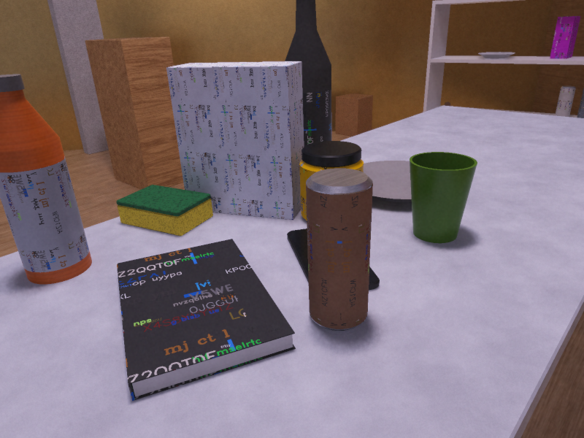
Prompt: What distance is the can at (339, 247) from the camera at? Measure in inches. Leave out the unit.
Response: 13.4

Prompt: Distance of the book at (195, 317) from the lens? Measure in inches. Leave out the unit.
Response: 14.8

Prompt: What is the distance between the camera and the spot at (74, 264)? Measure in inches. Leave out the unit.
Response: 18.7

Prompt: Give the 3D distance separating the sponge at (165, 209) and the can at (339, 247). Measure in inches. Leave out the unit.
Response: 11.8

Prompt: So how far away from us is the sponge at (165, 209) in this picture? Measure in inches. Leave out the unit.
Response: 22.0

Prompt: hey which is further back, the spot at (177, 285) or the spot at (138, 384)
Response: spot at (177, 285)

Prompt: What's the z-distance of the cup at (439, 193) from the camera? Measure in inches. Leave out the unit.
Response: 19.1

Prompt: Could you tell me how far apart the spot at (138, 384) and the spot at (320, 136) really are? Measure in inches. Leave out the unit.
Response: 18.7

